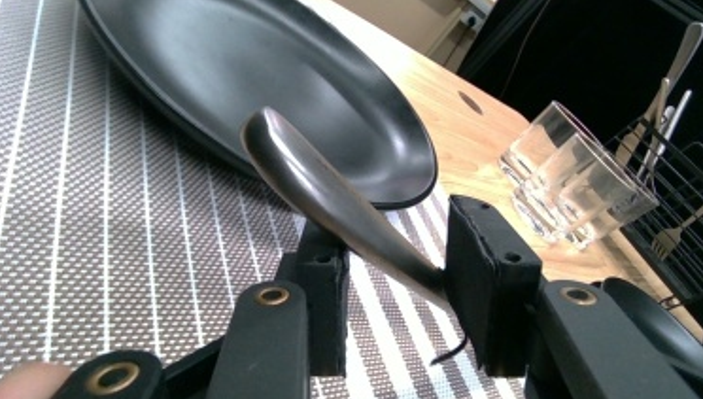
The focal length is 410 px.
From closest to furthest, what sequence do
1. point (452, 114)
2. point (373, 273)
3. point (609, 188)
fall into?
point (373, 273) < point (609, 188) < point (452, 114)

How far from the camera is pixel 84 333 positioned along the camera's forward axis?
0.359ft

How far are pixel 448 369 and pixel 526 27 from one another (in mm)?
1621

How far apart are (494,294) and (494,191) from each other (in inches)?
13.01

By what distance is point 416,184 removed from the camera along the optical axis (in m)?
0.236

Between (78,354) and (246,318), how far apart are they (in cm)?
7.2

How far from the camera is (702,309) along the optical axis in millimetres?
1033

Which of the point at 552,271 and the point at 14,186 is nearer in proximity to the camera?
the point at 14,186

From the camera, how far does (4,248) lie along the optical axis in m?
0.112

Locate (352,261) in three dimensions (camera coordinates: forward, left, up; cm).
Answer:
(19.4, -0.1, -3.0)

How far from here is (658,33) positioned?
4.098 ft

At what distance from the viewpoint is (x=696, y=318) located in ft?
3.423

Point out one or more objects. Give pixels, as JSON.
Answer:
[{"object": "dark handle", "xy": [341, 203]}]

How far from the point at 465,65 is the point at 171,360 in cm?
174.3

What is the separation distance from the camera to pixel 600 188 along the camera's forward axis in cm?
34.5

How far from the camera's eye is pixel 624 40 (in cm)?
133.0

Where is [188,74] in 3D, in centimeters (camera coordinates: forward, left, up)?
(21.0, 8.2, 6.3)

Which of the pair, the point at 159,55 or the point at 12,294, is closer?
the point at 12,294
